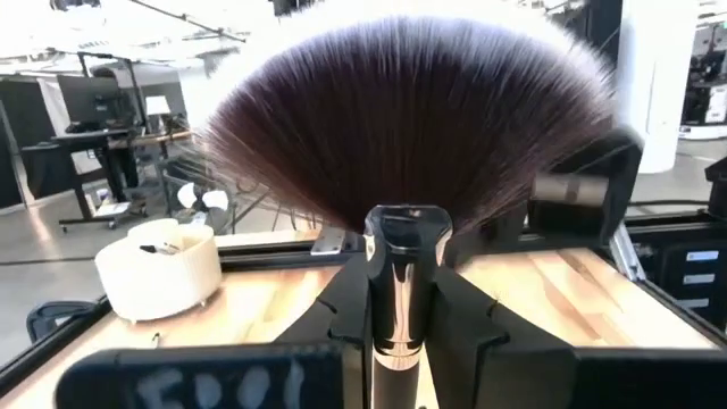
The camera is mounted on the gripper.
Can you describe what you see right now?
My gripper is holding a large, fluffy fan-shaped brush upright above a wooden table, with a pale round container to the left and a workshop-like room behind.
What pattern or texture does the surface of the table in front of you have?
Light wood grain
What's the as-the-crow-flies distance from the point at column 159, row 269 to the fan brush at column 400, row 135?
0.482 meters
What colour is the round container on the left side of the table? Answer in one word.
Cream
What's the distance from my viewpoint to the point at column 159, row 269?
0.463 meters
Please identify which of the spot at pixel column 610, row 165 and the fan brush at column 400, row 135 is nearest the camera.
The fan brush at column 400, row 135
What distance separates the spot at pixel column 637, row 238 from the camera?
0.572 meters
